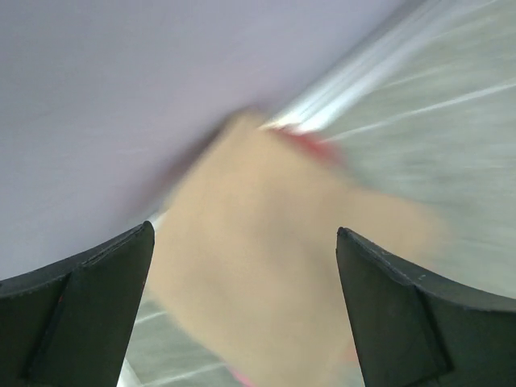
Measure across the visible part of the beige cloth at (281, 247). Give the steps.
True size ≈ 22.2 cm
Edge pixels: (210, 349), (334, 173)
Size in the image = √((334 - 210)² + (349 - 173)²) = 215 px
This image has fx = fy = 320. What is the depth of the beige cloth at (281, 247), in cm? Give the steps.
Distance = focal length × true size / size in the image = 320 × 22.2 / 215 = 33.0 cm
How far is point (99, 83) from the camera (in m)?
0.169
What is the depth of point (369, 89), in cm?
37.1
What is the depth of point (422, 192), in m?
0.355
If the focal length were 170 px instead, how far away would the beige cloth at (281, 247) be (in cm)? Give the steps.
Distance = focal length × true size / size in the image = 170 × 22.2 / 215 = 17.6 cm
